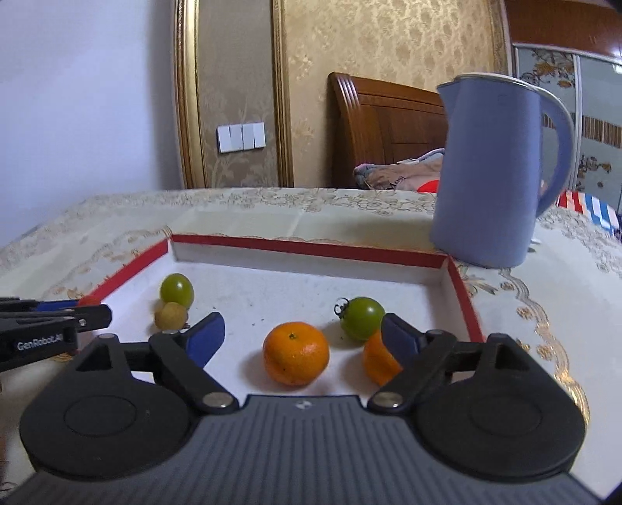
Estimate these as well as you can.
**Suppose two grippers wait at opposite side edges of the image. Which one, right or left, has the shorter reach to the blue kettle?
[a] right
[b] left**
a

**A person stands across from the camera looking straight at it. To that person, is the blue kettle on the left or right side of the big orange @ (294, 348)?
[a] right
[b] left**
b

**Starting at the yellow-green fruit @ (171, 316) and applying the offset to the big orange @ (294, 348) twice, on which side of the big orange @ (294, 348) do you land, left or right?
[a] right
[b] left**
a

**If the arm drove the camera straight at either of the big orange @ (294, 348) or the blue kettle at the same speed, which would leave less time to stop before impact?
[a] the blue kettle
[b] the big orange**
b

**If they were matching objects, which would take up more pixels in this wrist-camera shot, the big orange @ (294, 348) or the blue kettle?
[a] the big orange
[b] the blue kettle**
a

